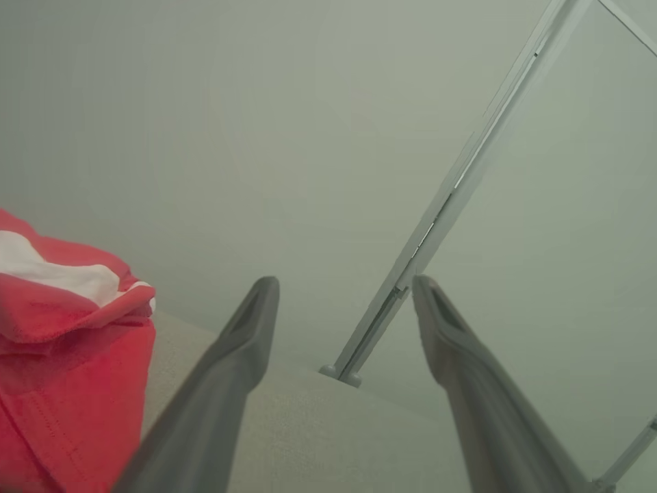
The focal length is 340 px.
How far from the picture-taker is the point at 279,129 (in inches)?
25.86

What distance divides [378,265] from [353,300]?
9.9 centimetres

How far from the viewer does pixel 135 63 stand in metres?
0.599

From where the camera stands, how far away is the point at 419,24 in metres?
0.638

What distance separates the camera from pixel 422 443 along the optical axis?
407 millimetres

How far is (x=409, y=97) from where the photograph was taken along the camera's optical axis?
671mm

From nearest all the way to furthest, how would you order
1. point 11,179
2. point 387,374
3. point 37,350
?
point 37,350
point 11,179
point 387,374

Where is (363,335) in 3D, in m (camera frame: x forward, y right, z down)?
(0.790, 0.086, 0.214)

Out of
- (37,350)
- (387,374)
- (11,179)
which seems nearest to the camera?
(37,350)

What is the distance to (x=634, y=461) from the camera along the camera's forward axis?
0.942 m

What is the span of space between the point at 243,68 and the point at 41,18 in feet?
1.084

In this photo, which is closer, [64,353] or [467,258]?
[64,353]

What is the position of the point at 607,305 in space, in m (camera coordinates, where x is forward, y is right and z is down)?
(0.814, 0.740, 0.156)

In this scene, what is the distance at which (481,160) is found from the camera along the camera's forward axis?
72.1 centimetres

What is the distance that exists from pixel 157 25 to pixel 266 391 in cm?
62.1

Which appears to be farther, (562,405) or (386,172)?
(562,405)

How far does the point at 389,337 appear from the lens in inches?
31.68

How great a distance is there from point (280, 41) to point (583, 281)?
88.4 centimetres

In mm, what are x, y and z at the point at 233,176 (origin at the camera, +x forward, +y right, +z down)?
(668, -183, -135)

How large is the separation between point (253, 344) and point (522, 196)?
0.822m

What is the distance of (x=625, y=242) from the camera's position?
2.554 ft

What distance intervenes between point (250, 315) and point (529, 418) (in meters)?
0.069

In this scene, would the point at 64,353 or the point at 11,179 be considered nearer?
the point at 64,353
